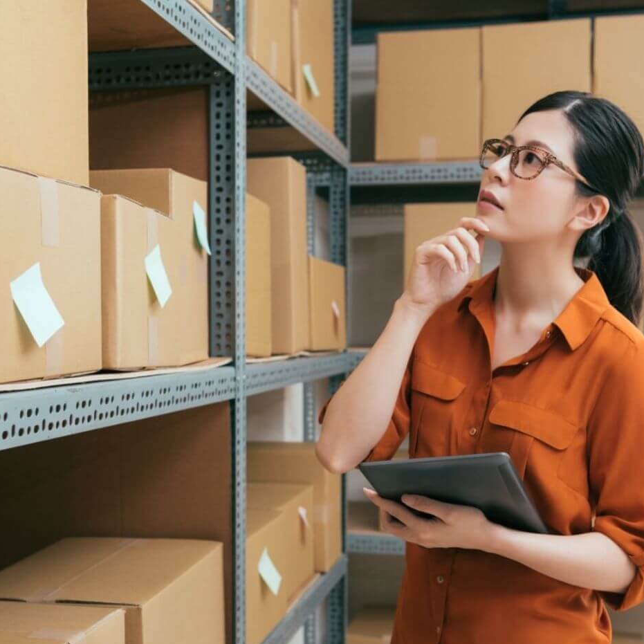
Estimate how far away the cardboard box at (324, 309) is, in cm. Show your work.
Opposite edges: (326, 260), (327, 351)
Actual size ≈ 23.3 cm
Size in pixels = √((327 − 326)² + (351 − 260)²) = 91 px
Focal length ≈ 960 px
Distance from the camera = focal length × actual size ÷ size in pixels = 960 × 23.3 ÷ 91 = 245.8 cm
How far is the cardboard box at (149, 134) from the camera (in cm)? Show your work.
Opposite edges: (89, 134), (208, 134)
Actual size ≈ 20.7 cm
Size in pixels = 208 − 89 = 119 px
Distance from the camera = focal length × actual size ÷ size in pixels = 960 × 20.7 ÷ 119 = 167.0 cm
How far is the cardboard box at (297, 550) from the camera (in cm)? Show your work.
Opposite edges: (282, 482), (288, 604)
Actual size ≈ 28.0 cm
Size in pixels = √((288 − 282)² + (604 − 482)²) = 122 px
Distance from the camera = focal length × actual size ÷ size in pixels = 960 × 28.0 ÷ 122 = 220.3 cm
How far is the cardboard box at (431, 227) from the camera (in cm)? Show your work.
Opposite edges: (406, 204), (406, 284)
Actual size ≈ 23.2 cm
Size in pixels = 284 − 204 = 80 px
Distance from the camera = focal length × actual size ÷ size in pixels = 960 × 23.2 ÷ 80 = 278.4 cm
